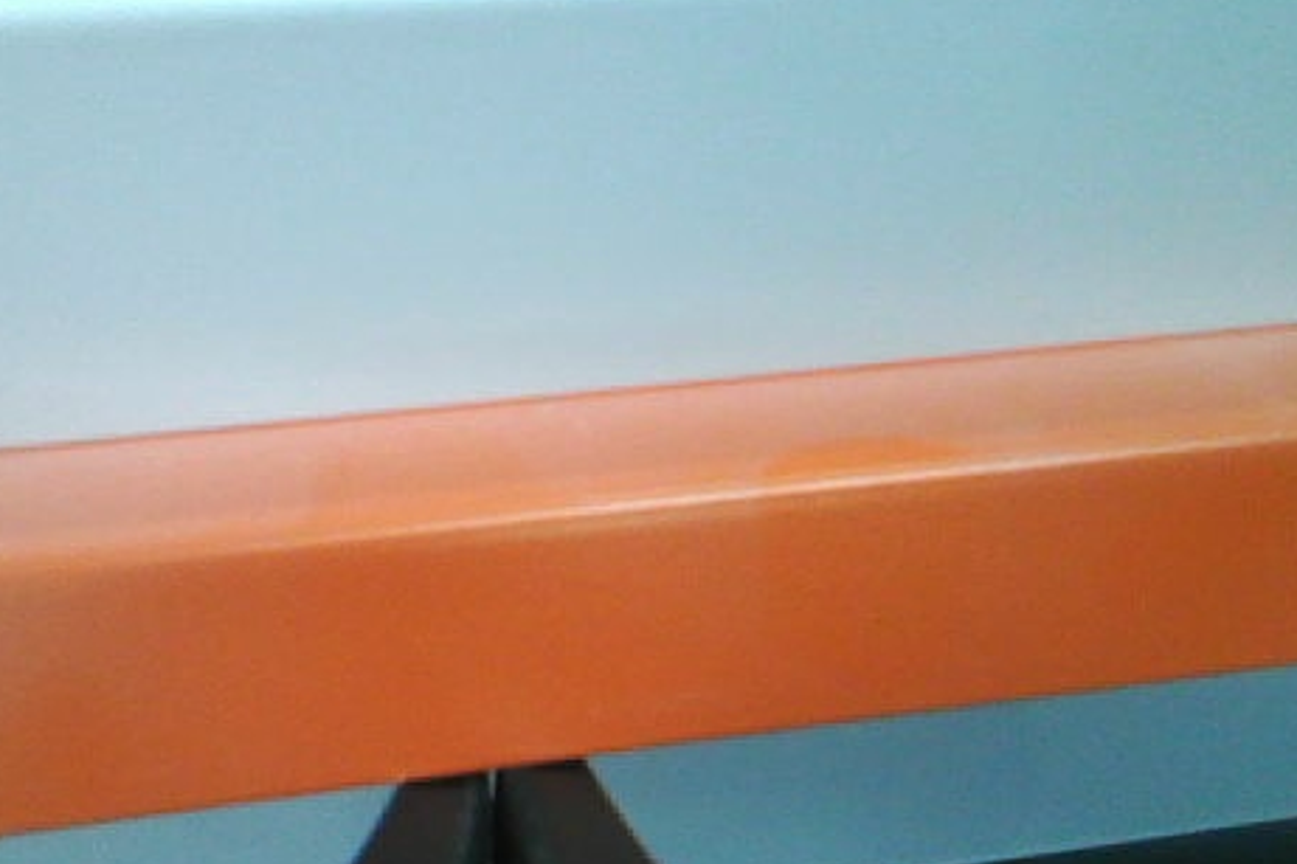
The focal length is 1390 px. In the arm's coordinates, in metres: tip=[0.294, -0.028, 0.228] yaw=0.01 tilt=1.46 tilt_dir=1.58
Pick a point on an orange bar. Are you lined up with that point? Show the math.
Orange bar: at (468, 662)
Spot straight below the gripper: (495, 804)
Offset right in the image ≈ -0.001 m
Offset up in the image ≈ -0.008 m (as if seen from straight overhead; perspective puts the point's pixel above the landing spot)
Image right, in the arm's axes = (cos(yaw), sin(yaw)) = (cos(0.01), sin(0.01)) = (1.000, 0.010)
Image up, in the arm's axes = (-sin(yaw), cos(yaw)) = (-0.010, 1.000)
Move = offset right · image right + offset up · image up = -0.001 · (1.000, 0.010) + (-0.008) · (-0.010, 1.000) = (-0.001, -0.008) m
Target = tip + move = (0.294, -0.028) + (-0.001, -0.008) = (0.293, -0.036) m
Distance to move = √((-0.001)² + (-0.008)²) = 0.008 m
Lined up (within 0.02 m)? 0.008 < 0.02, so yes
